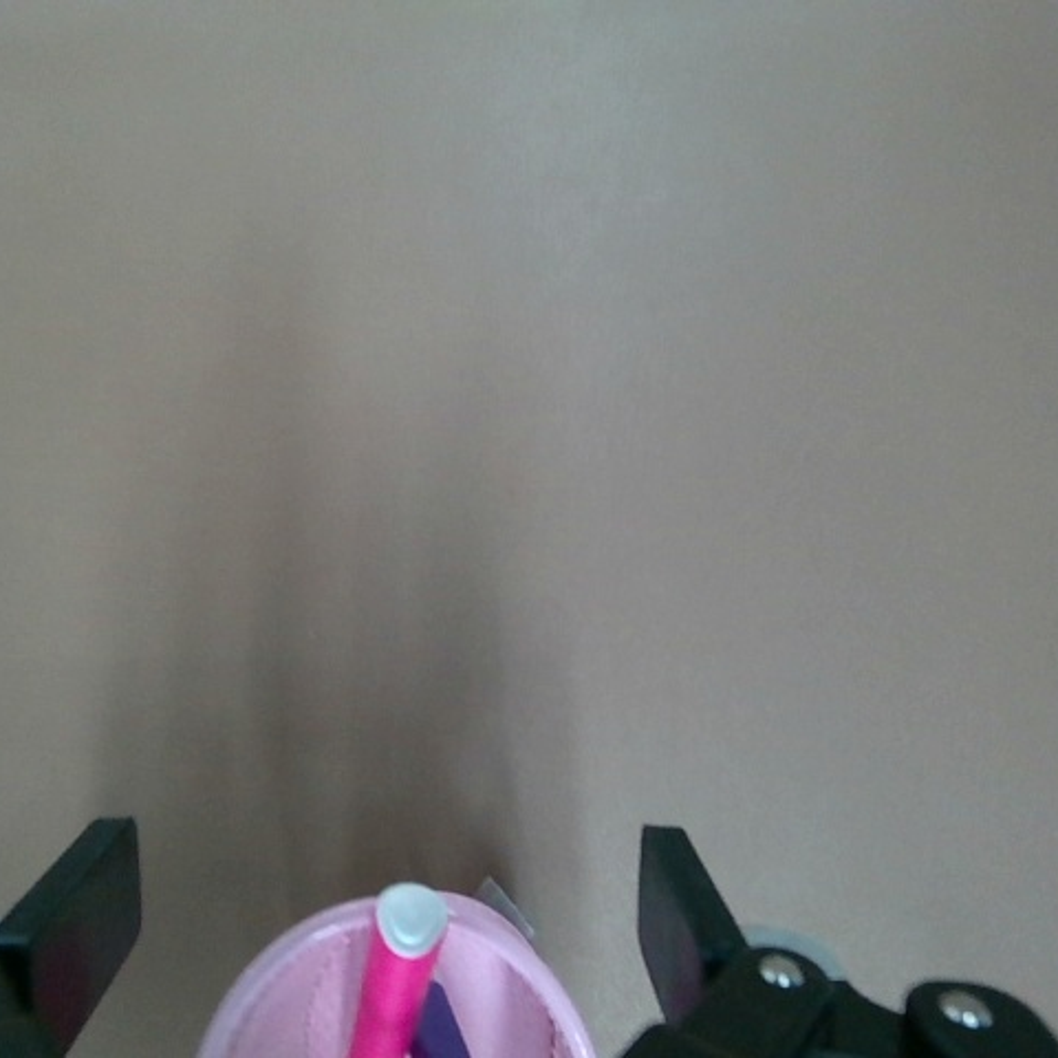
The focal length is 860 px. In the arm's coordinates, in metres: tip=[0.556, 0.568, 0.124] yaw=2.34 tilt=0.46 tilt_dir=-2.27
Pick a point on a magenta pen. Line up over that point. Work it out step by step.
Magenta pen: pixel (400, 970)
Where the gripper would land: (440, 840)
Error right in the image ~ -0.002 m
Error up in the image ~ -0.025 m
Image right, in the arm's axes = (cos(yaw), sin(yaw)) = (cos(2.34), sin(2.34)) = (-0.696, 0.718)
Image up, in the arm's axes = (-sin(yaw), cos(yaw)) = (-0.718, -0.696)
Move = error right * image right + error up * image up = -0.002 * (-0.696, 0.718) + (-0.025) * (-0.718, -0.696) = (0.019, 0.016) m
New position = tip + move = (0.556, 0.568) + (0.019, 0.016) = (0.575, 0.584) m
Length of the move = sqrt(0.019**2 + 0.016**2) = 0.025 m
Lined up before moving (within 0.02 m)? 0.025 >= 0.02, so no
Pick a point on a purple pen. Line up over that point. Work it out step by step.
Purple pen: pixel (444, 1017)
Where the gripper would land: (440, 840)
Error right in the image ~ 0.006 m
Error up in the image ~ -0.037 m
Image right, in the arm's axes = (cos(yaw), sin(yaw)) = (cos(2.34), sin(2.34)) = (-0.696, 0.718)
Image up, in the arm's axes = (-sin(yaw), cos(yaw)) = (-0.718, -0.696)
Move = error right * image right + error up * image up = 0.006 * (-0.696, 0.718) + (-0.037) * (-0.718, -0.696) = (0.022, 0.030) m
New position = tip + move = (0.556, 0.568) + (0.022, 0.030) = (0.578, 0.598) m
Length of the move = sqrt(0.022**2 + 0.030**2) = 0.037 m
Lined up before moving (within 0.02 m)? 0.037 >= 0.02, so no
